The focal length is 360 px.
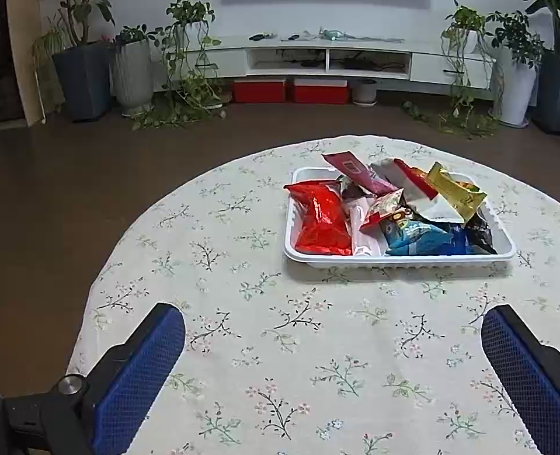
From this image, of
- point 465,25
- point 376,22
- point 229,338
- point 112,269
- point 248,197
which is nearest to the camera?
point 229,338

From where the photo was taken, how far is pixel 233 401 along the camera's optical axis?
292 mm

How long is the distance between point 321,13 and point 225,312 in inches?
83.19

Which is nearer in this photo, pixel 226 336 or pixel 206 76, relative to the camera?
pixel 226 336

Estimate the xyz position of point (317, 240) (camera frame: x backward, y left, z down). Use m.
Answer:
(-0.418, -0.044, 0.015)

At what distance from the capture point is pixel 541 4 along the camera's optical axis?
1453 mm

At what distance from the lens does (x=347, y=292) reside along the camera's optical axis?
1.250 ft

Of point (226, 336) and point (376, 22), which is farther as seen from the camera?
point (376, 22)

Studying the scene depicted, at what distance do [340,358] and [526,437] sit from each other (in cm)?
18.7

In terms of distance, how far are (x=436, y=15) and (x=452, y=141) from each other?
0.88m

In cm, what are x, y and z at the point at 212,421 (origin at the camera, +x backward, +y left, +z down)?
(-27.5, 6.3, 16.5)

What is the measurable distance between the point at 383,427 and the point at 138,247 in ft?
1.17

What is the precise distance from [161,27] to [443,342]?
2384 millimetres

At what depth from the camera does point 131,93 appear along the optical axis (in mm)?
2029

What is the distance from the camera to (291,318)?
0.36 m

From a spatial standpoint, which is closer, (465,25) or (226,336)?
(226,336)

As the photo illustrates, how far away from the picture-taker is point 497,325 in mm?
91

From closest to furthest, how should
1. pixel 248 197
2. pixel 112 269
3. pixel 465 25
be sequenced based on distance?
pixel 112 269 → pixel 248 197 → pixel 465 25

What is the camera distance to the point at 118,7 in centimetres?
190.9

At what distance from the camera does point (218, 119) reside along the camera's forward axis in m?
1.98

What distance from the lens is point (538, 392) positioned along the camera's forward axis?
6.4 centimetres

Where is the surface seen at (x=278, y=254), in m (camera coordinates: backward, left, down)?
(-0.436, 0.002, 0.033)

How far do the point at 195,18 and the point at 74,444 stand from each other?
221.2cm
